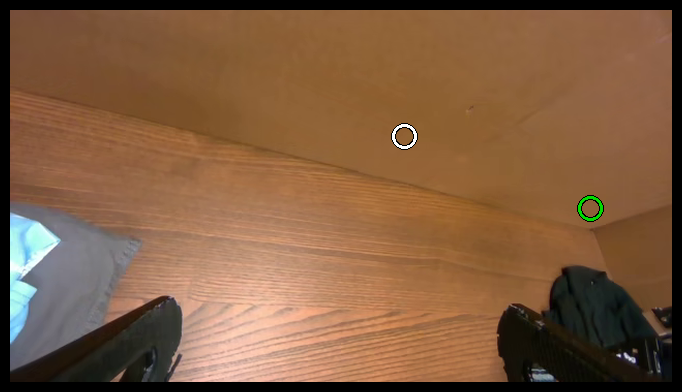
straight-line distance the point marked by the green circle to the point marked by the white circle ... 0.619 m
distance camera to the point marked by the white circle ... 0.535 m
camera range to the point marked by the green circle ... 0.837 m
